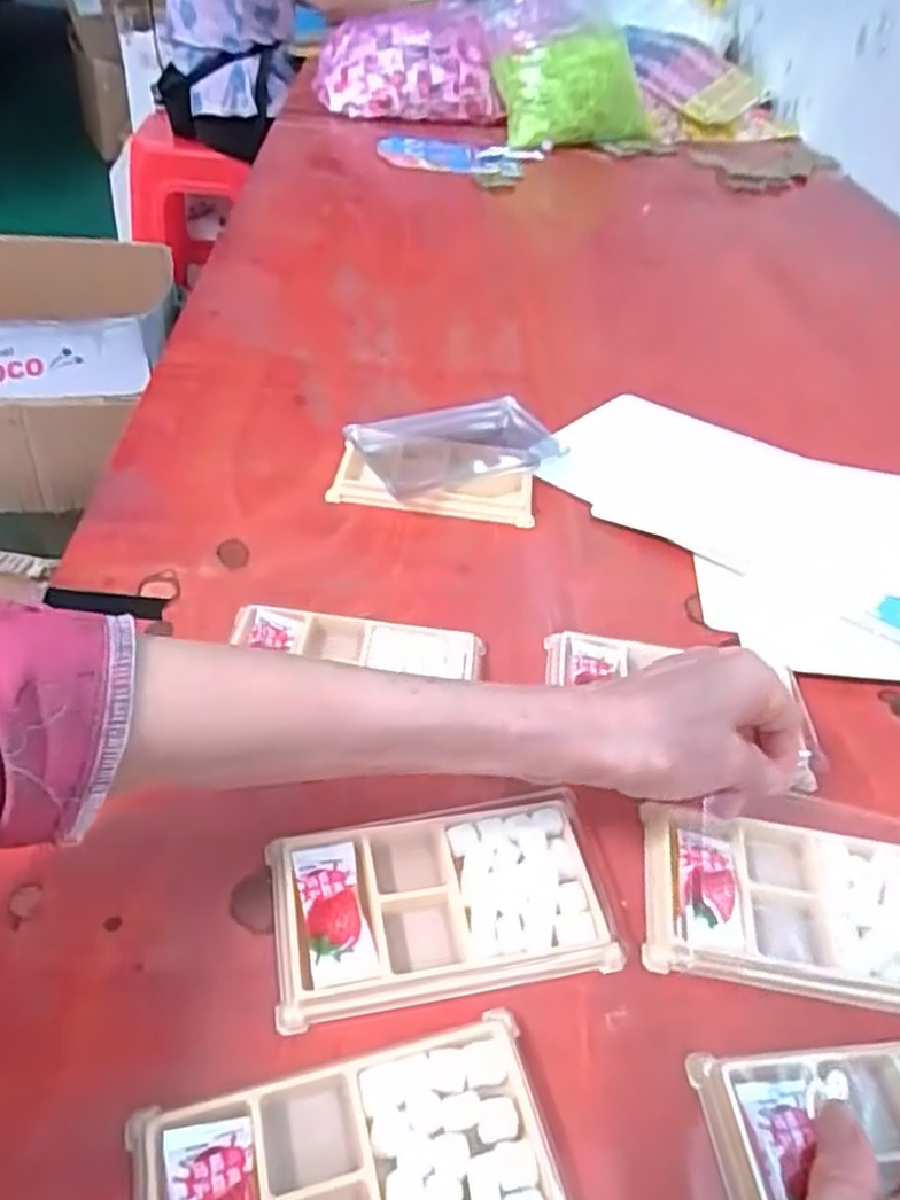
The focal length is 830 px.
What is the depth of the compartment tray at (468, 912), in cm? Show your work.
Edge pixels: (275, 944), (599, 880)
Actual size ≈ 13.8 cm
Apparent size = sqrt((599 - 275)^2 + (944 - 880)^2) = 330 px
Depth = focal length * actual size / apparent size = 830 * 13.8 / 330 = 34.7 cm
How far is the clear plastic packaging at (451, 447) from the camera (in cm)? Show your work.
Edge pixels: (367, 464), (547, 430)
Actual size ≈ 13.2 cm
Apparent size = sqrt((547 - 367)^2 + (464 - 430)^2) = 183 px
Depth = focal length * actual size / apparent size = 830 * 13.2 / 183 = 59.9 cm
